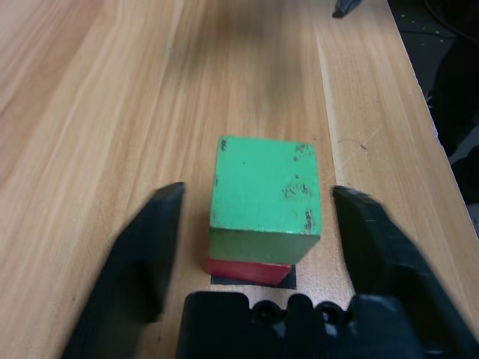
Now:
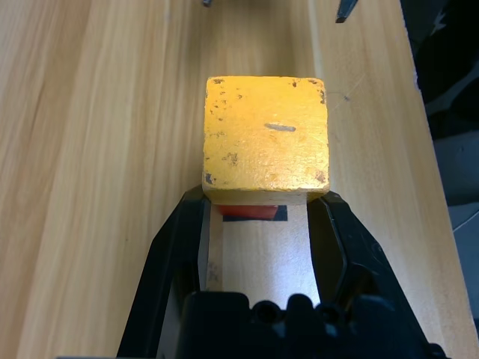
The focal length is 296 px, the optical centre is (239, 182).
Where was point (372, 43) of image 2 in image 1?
[387, 96]
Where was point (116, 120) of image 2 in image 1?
[91, 146]
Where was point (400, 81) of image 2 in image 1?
[420, 136]
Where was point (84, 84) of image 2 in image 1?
[61, 103]
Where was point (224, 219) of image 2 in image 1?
[212, 281]
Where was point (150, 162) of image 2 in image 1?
[124, 199]
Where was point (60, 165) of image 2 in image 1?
[7, 192]
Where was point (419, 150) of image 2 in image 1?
[451, 212]
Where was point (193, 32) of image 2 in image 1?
[195, 66]
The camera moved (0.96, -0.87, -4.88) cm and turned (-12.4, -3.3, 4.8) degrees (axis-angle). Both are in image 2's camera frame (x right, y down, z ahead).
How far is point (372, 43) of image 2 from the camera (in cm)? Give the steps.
In image 1: (387, 96)
Lens distortion: small
With the camera's turn undone = (387, 96) rotated by (12.4, 3.3, -4.8) degrees = (414, 1)
Disparity in x = 414 - 372 = 42 px
Pixels from centre = 414 - 239 = 175 px
Depth = (focal length · move right - pixels from centre · move ahead) / disparity = (296 · 0.96 - 175 · (-4.88)) / 42 = (284.16 - (-854)) / 42 = 1138.16 / 42 = 27.1 cm
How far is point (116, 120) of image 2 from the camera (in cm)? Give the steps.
In image 1: (91, 146)
Lens distortion: small
With the camera's turn undone = (91, 146) rotated by (12.4, 3.3, -4.8) degrees = (100, 93)
Disparity in y = 93 - 120 = -27 px
Pixels from centre = 93 - 182 = -89 px
Depth = (focal length · move down - pixels from centre · move ahead) / disparity = (296 · (-0.87) - (-89) · (-4.88)) / (-27) = (-257.52 - 434.32) / (-27) = -691.84 / (-27) = 25.6 cm
